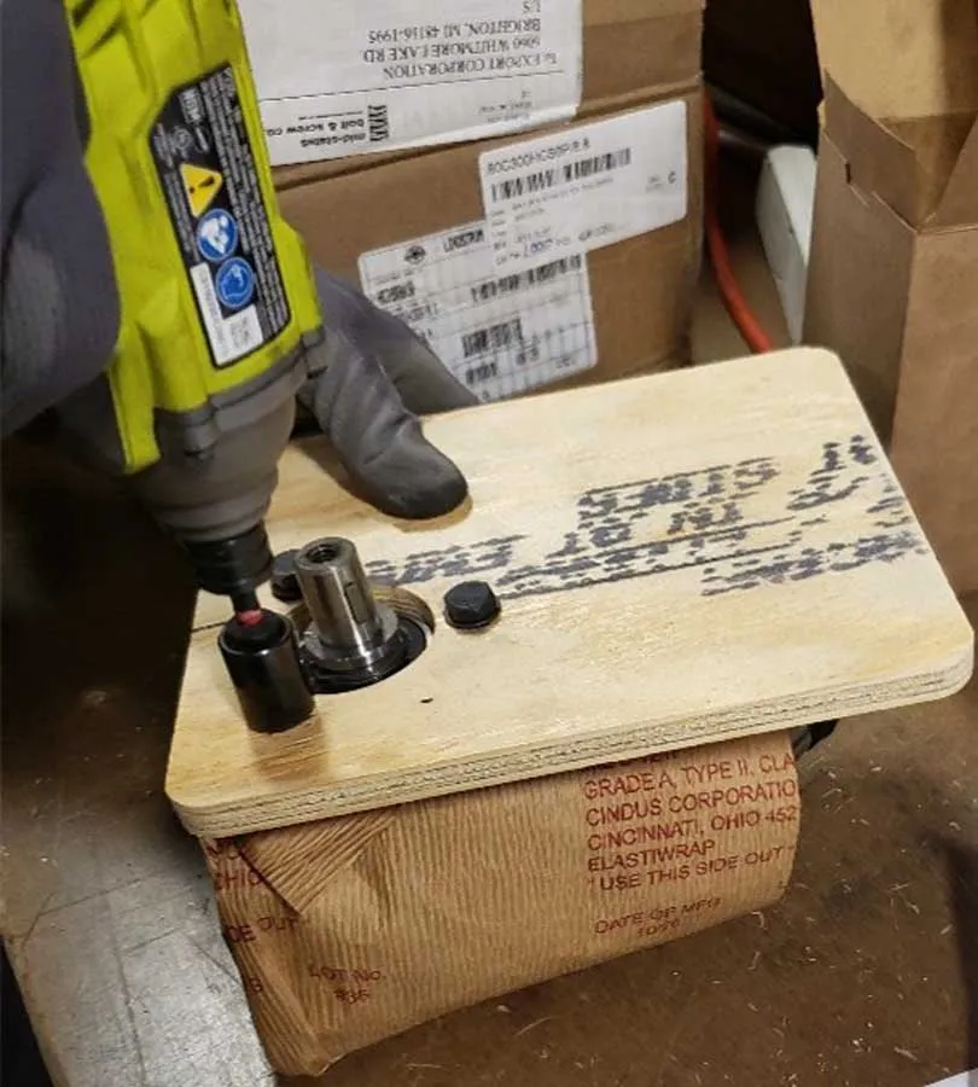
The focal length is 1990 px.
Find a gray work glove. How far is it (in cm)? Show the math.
Position in the image: (384, 405)
Edges: (319, 269), (428, 516)
Size in pixels = sqrt((428 - 319)^2 + (516 - 269)^2) = 270 px
Actual size ≈ 11.3 cm
Distance = focal length * actual size / size in pixels = 1990 * 11.3 / 270 = 83.3 cm
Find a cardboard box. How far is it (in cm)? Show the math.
Position in the image: (530, 296)
Edges: (306, 238), (697, 267)
Size in pixels = sqrt((697 - 306)^2 + (267 - 238)^2) = 392 px
Actual size ≈ 19.0 cm
Distance = focal length * actual size / size in pixels = 1990 * 19.0 / 392 = 96.5 cm
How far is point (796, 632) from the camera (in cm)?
75.7
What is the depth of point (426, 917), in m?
0.76
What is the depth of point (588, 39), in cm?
88.6
